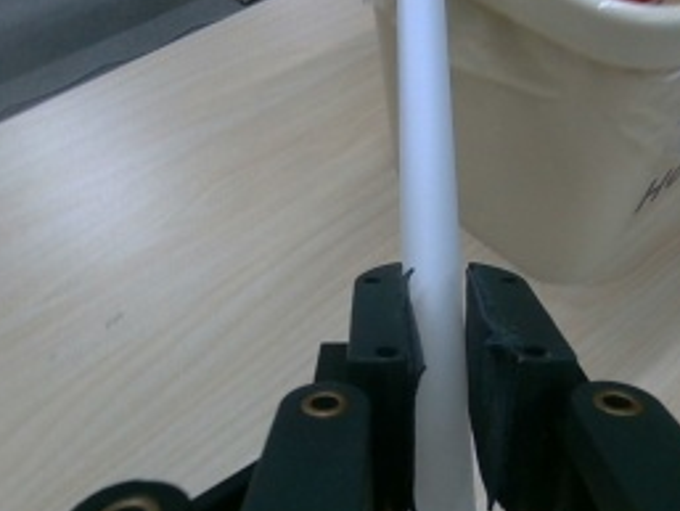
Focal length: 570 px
z offset the bin at pixel (572, 181) from the spot at (371, 326) - 14.1 centimetres
the tube at pixel (432, 210) camera distance - 10.5 centimetres
camera depth of the spot at (43, 202) - 35.9 centimetres
sensor-to-spot at (25, 141) distance - 39.9 centimetres
the spot at (432, 464) range from camera - 8.6 centimetres
